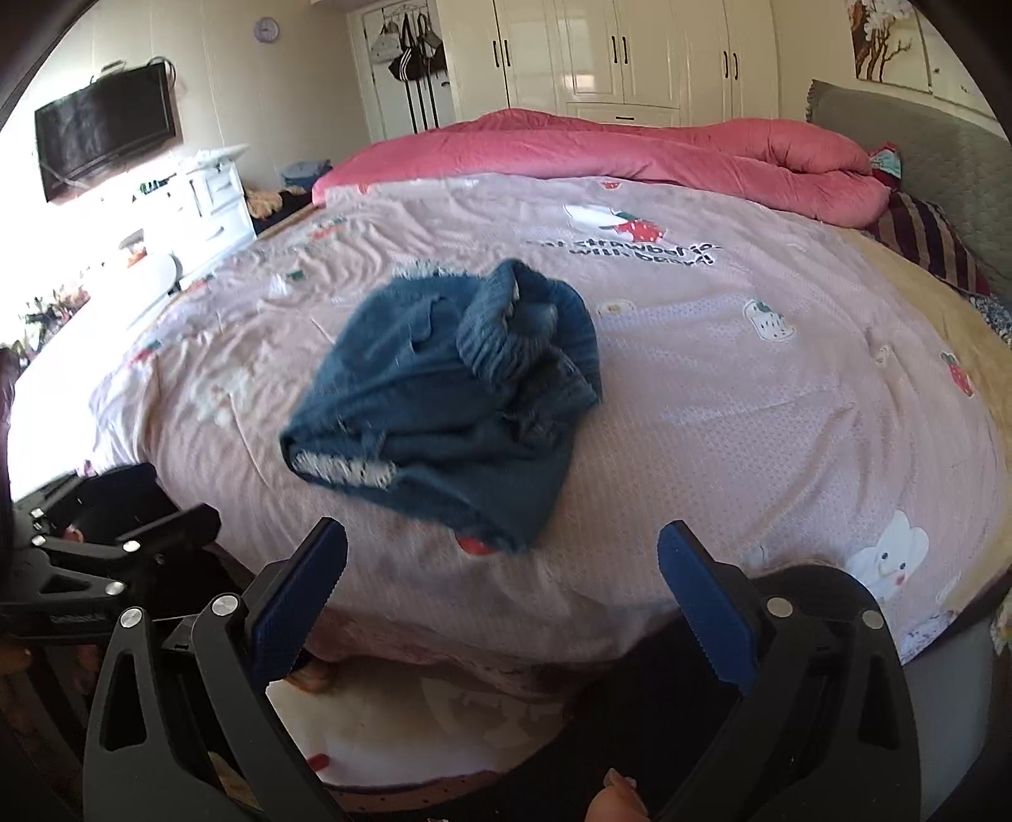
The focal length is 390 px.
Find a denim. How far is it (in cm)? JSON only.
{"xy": [448, 401], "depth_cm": 20.3}
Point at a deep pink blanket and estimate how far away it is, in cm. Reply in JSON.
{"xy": [588, 149], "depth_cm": 67.9}
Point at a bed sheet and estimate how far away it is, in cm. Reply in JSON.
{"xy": [785, 409], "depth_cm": 21.5}
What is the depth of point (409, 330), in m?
0.23
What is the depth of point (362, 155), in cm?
94.7
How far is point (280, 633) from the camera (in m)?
0.07
